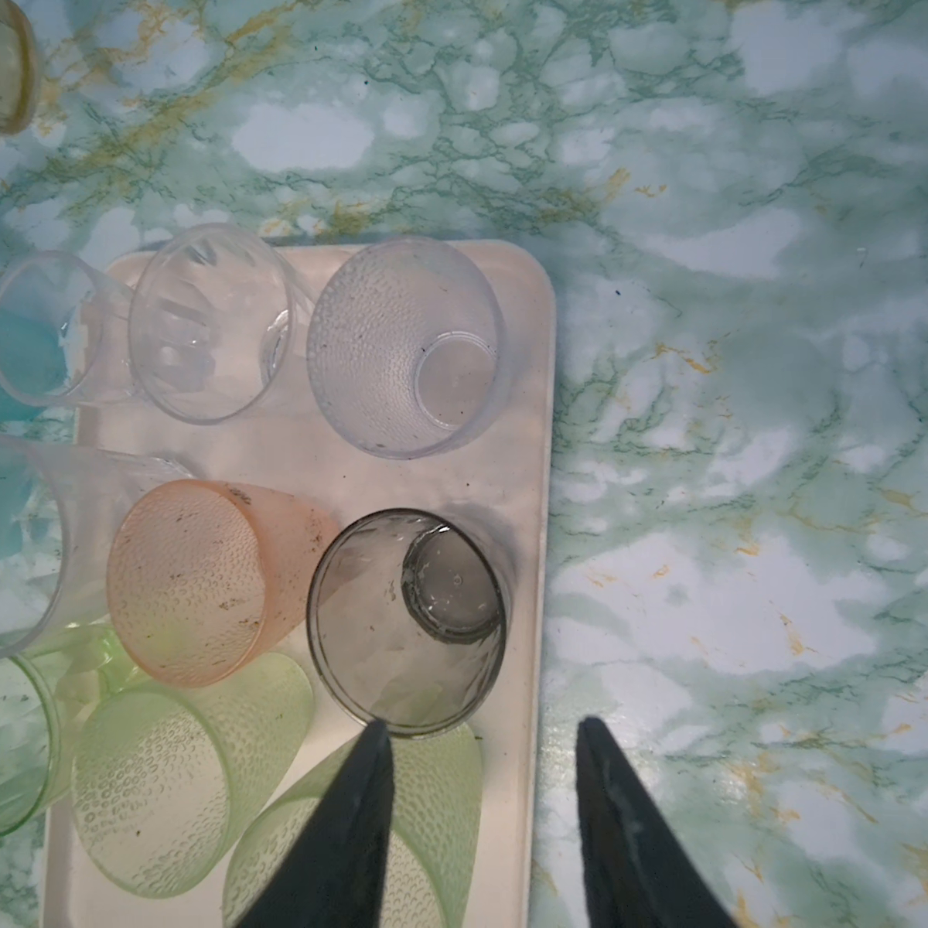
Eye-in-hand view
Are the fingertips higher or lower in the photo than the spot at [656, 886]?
higher
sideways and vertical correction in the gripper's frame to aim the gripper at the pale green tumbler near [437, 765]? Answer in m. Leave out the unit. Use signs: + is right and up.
-0.015, -0.100
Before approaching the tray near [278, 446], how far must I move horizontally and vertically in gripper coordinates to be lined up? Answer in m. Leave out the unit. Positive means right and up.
-0.106, -0.036
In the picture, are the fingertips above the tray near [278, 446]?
no
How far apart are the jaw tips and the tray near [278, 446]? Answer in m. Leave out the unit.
0.220
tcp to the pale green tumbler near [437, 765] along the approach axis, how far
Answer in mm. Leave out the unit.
64
